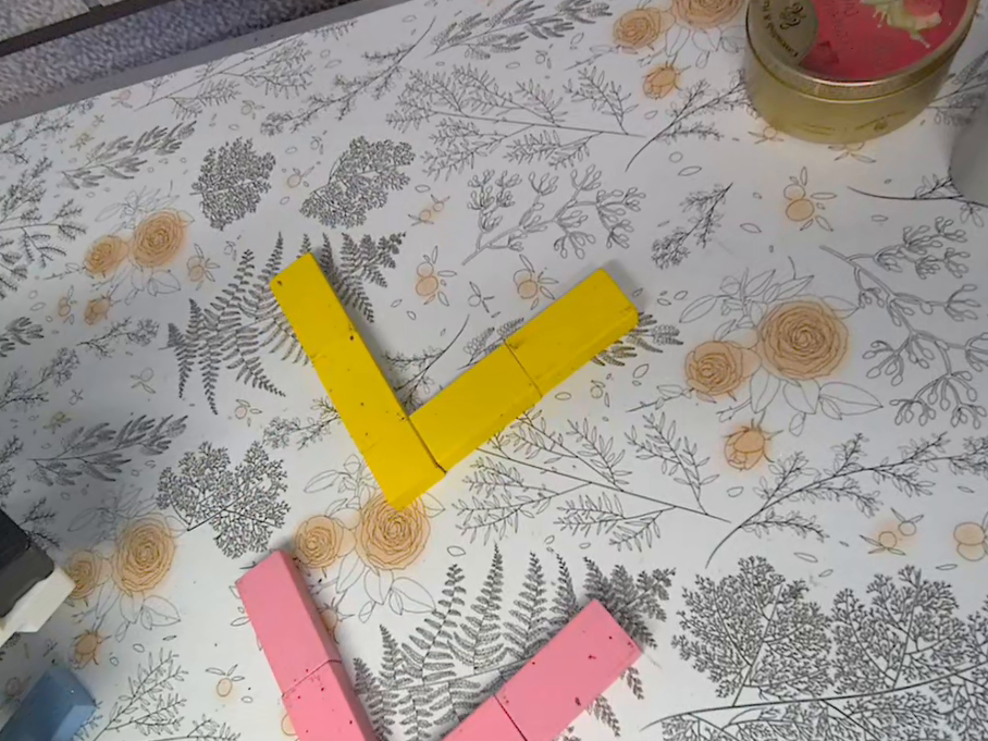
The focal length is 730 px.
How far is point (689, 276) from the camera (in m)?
0.376
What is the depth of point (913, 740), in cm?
29.2
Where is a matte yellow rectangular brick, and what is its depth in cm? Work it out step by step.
Pixel: (588, 320)
Endpoints: (524, 368), (623, 293)
Apparent size = sqrt((623 - 524)^2 + (368 - 293)^2) = 124 px
Physical size ≈ 6.0 cm
Depth = focal length * physical size / apparent size = 730 * 6.0 / 124 = 35.3 cm
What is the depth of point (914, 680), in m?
0.298
